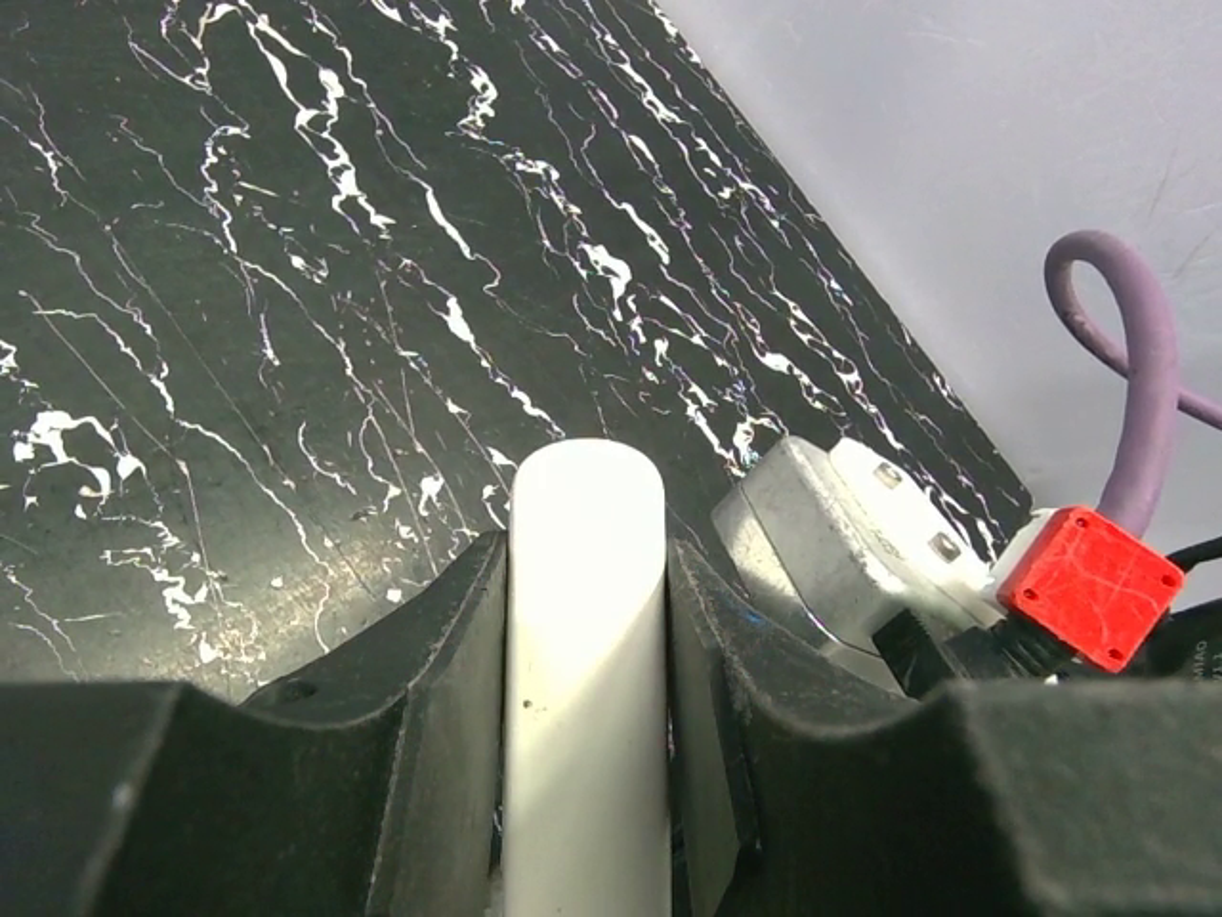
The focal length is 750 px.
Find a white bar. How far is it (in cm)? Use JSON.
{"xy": [587, 826], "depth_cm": 11.9}
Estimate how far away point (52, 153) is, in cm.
32.8
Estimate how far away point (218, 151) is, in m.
0.37
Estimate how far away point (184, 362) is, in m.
0.32
